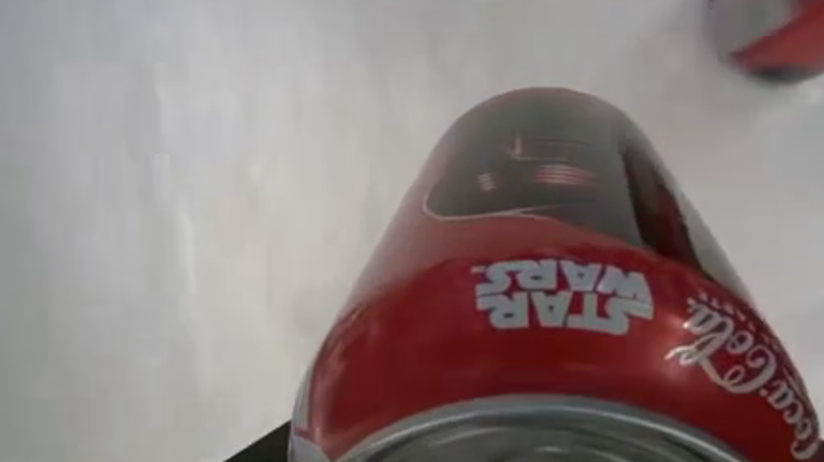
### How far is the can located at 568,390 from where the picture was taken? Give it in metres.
0.059

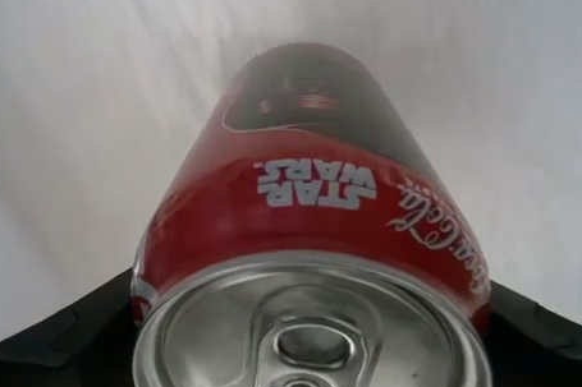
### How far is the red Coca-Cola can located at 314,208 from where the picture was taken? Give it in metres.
0.060

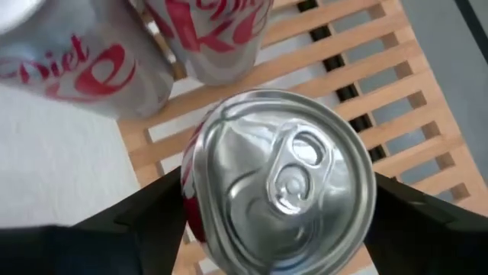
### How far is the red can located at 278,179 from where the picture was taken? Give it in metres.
0.071

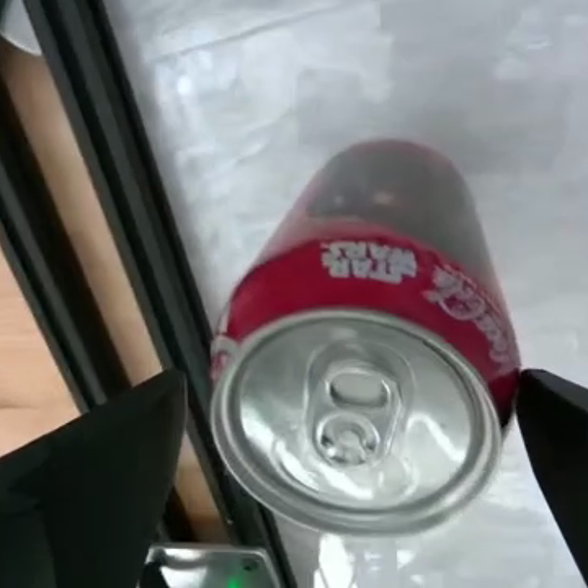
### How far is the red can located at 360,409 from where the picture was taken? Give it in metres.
0.094

